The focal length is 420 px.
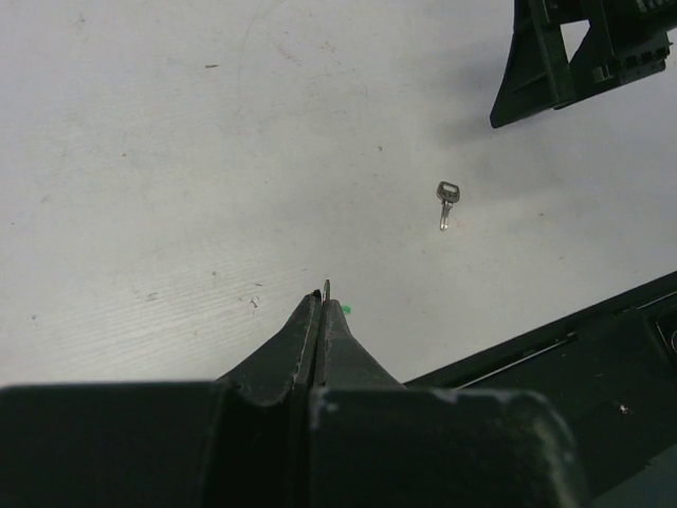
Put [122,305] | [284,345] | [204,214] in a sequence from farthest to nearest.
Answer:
1. [204,214]
2. [122,305]
3. [284,345]

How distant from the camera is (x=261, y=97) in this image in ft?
1.343

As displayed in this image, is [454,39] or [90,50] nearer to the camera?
[90,50]

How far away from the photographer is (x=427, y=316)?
1.273ft

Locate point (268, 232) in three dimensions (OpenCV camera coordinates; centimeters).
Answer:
(-6.1, -2.4, 37.6)

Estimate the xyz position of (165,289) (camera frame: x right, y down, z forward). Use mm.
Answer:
(-142, 25, 344)

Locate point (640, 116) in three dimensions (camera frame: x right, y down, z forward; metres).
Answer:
(0.381, -0.178, 0.515)

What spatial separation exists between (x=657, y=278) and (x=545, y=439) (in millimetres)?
547

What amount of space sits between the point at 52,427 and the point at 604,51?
354 millimetres

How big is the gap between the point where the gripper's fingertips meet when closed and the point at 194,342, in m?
0.226

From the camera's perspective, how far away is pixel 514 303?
411 millimetres

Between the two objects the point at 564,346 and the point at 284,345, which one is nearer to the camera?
the point at 284,345

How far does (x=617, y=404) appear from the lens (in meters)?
0.405

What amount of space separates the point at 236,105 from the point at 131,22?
13.0 cm

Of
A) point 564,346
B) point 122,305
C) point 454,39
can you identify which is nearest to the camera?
point 122,305

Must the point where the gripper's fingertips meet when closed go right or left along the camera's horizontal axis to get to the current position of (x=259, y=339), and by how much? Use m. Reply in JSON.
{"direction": "left", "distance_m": 0.060}

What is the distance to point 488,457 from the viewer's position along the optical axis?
3.0 cm

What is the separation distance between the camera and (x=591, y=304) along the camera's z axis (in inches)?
16.93

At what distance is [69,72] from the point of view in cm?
37.3

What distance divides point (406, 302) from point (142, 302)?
22.9 centimetres

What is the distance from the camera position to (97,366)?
319mm

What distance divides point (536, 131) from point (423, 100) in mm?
140

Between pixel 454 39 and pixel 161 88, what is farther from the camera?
pixel 454 39

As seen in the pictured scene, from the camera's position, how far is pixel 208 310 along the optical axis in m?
0.348

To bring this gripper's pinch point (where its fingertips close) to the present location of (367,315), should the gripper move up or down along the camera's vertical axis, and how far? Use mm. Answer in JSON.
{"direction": "down", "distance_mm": 34}

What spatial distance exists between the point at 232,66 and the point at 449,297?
0.312m

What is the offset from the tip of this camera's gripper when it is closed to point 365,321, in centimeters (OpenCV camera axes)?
(3.1, 3.9, 22.5)
